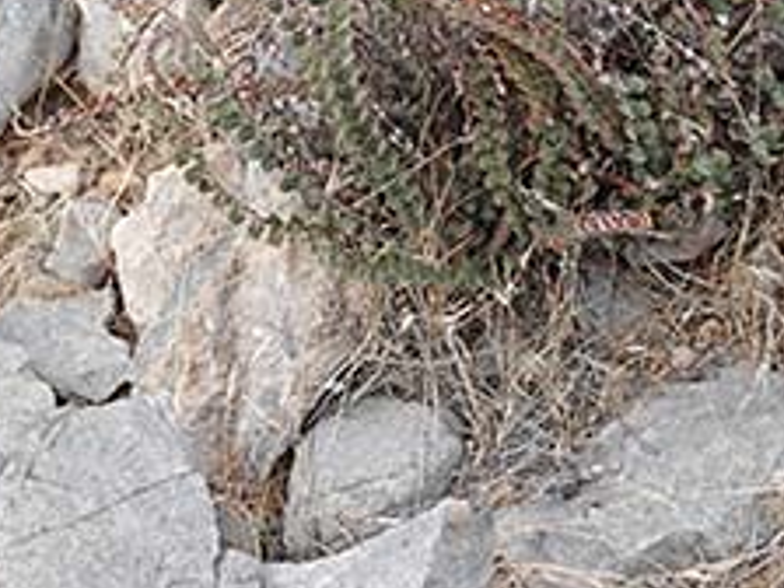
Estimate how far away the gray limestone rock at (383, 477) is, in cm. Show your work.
Edge pixels: (282, 515), (461, 430)
True size: about 25.2 cm
Apparent size = sqrt((461 - 282)^2 + (515 - 430)^2) = 198 px
Focal length: about 2630 px
Depth = focal length * true size / apparent size = 2630 * 25.2 / 198 = 334.7 cm
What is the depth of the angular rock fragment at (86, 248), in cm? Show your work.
Edge pixels: (97, 197), (71, 286)
True size: about 12.8 cm
Apparent size = sqrt((97 - 71)^2 + (286 - 197)^2) = 93 px
Depth = focal length * true size / apparent size = 2630 * 12.8 / 93 = 362.0 cm
